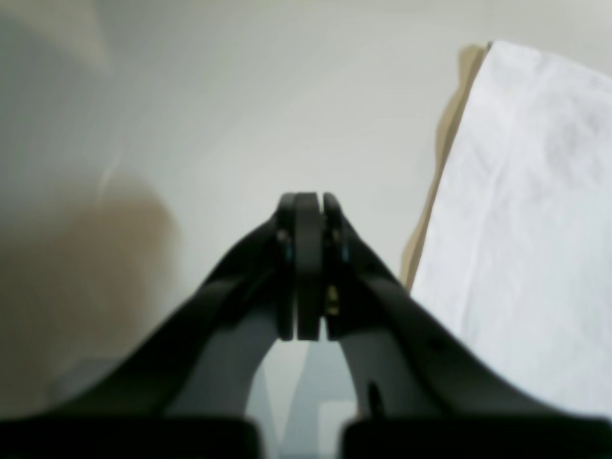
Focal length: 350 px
**Question:** Tell me: the spot at (497,230) or the spot at (486,53), which is nearer the camera?
**Answer:** the spot at (497,230)

**Question:** Can you tell me which is farther away, the spot at (153,198) or the spot at (479,289)?
**Answer:** the spot at (153,198)

**Question:** Estimate how far the spot at (153,198) lies from the spot at (479,289) in the physical scene. Measure in metres. Roughly is fine.
**Answer:** 0.18 m

**Question:** Tell me the distance from the viewpoint to the spot at (124,265). Measure in metres. Roughly is fine.
**Answer:** 0.19 m

**Question:** Which of these is closer to the viewer: the spot at (238,151) or the spot at (568,328)?
**Answer:** the spot at (568,328)

